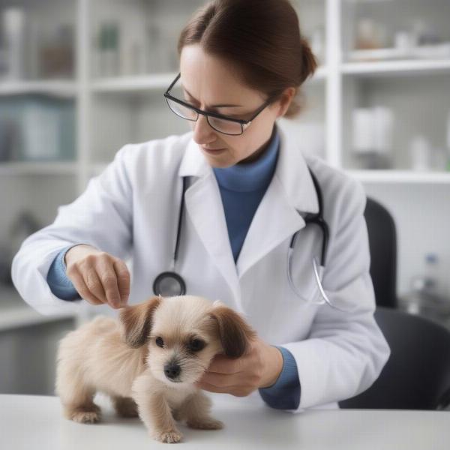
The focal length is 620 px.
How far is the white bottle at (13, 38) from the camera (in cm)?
255.7
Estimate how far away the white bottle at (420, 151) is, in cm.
226.2
